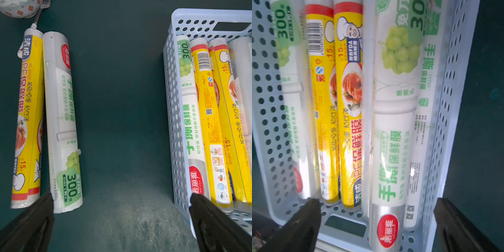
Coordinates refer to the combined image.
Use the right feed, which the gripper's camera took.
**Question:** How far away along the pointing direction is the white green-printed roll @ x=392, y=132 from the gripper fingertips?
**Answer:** About 6.8 cm along the axis.

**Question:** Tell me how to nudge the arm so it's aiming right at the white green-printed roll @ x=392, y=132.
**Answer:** 1.3 cm to the right and 1.5 cm up should do it.

